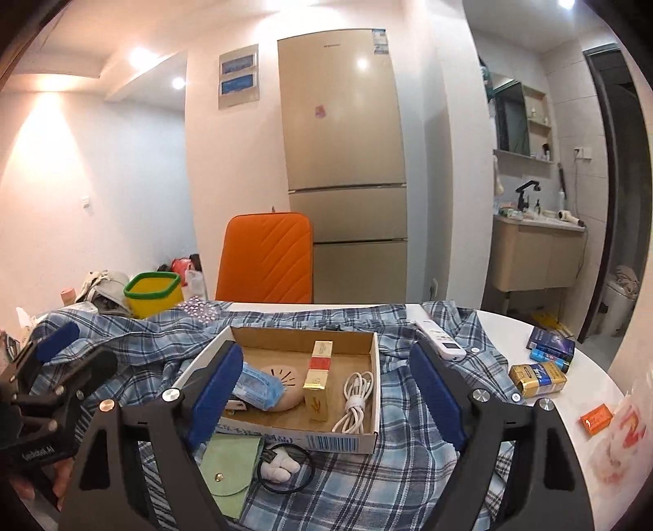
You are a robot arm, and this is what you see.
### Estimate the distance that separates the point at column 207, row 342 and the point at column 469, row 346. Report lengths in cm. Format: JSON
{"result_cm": 42.8}

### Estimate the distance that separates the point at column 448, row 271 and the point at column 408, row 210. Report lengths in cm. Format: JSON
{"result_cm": 52.7}

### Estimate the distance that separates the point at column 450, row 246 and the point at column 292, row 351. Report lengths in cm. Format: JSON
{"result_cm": 104.7}

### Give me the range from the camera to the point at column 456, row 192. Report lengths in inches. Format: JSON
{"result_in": 40.7}

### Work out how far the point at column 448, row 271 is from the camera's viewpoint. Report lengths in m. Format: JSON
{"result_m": 1.194}

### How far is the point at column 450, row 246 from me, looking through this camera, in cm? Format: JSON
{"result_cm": 113.9}

